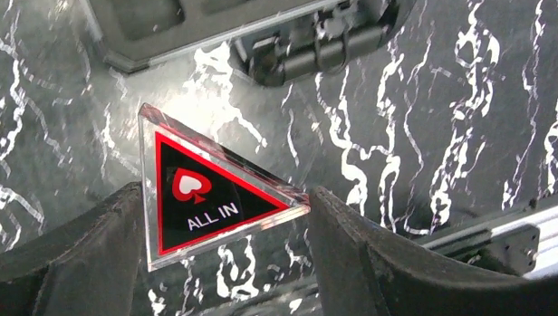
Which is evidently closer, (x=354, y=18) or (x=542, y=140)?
(x=354, y=18)

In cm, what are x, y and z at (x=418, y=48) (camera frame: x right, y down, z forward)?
(12.7, -10.1, 37.3)

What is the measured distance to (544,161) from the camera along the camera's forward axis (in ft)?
1.621

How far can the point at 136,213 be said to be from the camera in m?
0.128

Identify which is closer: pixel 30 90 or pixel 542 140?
pixel 30 90

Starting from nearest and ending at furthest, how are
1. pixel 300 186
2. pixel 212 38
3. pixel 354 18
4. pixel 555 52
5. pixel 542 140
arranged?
pixel 212 38 < pixel 354 18 < pixel 300 186 < pixel 555 52 < pixel 542 140

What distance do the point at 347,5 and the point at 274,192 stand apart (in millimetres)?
186

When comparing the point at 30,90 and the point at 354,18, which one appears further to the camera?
the point at 354,18

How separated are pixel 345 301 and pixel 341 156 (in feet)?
0.931

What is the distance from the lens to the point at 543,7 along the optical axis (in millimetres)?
412

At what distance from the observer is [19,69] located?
0.829 feet

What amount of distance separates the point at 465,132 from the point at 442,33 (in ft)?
0.365

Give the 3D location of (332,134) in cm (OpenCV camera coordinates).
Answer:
(4.8, -2.2, 37.0)

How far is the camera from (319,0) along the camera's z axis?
0.860 feet

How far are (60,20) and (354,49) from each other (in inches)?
8.83

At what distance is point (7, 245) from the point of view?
0.291 metres

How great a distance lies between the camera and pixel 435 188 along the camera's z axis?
17.43 inches

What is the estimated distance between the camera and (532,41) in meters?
0.422

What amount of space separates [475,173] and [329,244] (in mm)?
392

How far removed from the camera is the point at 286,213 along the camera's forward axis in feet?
0.481

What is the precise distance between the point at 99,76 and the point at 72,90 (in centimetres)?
2.2

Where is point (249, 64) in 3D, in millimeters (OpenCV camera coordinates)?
(-22, -70, 289)

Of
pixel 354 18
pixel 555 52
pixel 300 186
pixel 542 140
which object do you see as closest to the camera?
pixel 354 18
